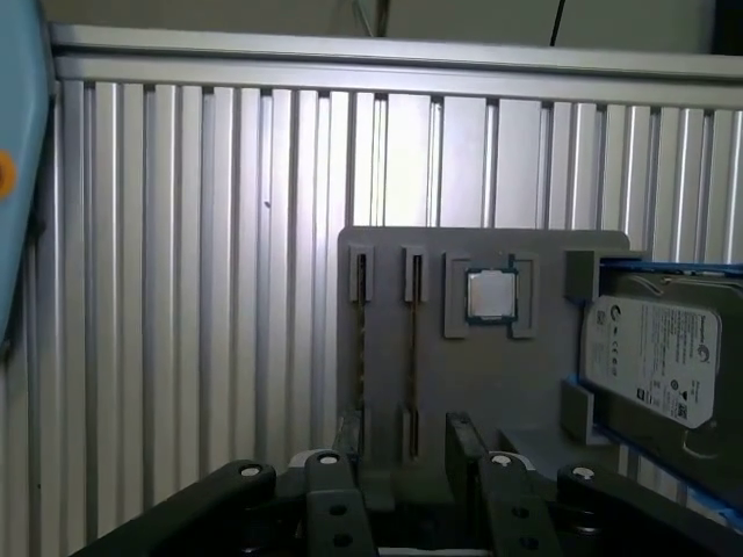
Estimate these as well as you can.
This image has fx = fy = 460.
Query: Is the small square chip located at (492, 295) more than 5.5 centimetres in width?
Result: No.
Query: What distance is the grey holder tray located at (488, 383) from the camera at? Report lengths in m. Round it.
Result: 0.32 metres.
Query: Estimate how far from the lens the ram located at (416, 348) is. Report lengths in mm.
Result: Depth: 317 millimetres.
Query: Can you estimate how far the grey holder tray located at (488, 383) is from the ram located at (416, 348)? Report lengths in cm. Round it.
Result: About 6 centimetres, straight-line.
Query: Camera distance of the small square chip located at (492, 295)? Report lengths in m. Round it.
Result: The depth is 0.31 metres.
